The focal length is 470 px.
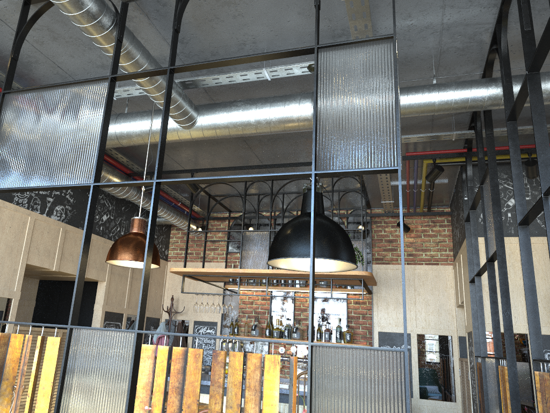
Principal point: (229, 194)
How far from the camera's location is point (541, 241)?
14.4 ft

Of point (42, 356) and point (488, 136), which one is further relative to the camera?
point (42, 356)

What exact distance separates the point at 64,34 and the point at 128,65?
73cm

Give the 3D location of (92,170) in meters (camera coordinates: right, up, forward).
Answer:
(-0.68, 0.12, 2.33)

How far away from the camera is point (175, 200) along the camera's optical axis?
6.59 metres

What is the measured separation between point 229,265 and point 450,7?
202 inches

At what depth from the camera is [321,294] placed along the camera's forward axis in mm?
6587

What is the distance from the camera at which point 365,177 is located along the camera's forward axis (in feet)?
18.1

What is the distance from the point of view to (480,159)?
3689 millimetres

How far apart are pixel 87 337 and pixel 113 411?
0.33 metres

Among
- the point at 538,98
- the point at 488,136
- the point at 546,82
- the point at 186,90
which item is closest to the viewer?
the point at 538,98

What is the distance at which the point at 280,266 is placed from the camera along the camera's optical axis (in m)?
2.97

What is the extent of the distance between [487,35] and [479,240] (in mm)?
2327

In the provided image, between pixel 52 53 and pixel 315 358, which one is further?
pixel 52 53

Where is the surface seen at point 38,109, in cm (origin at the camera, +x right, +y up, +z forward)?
(-105, 46, 259)

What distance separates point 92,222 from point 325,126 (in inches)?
46.3

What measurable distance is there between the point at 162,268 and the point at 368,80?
19.3 feet

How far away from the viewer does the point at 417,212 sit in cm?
649

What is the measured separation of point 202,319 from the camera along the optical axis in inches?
278

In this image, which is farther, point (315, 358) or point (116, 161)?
point (116, 161)

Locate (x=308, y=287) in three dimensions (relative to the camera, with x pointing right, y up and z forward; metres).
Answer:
(1.09, -1.30, 6.56)

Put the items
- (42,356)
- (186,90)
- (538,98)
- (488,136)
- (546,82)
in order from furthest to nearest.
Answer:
(42,356), (186,90), (488,136), (546,82), (538,98)

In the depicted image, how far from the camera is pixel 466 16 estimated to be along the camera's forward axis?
110 inches
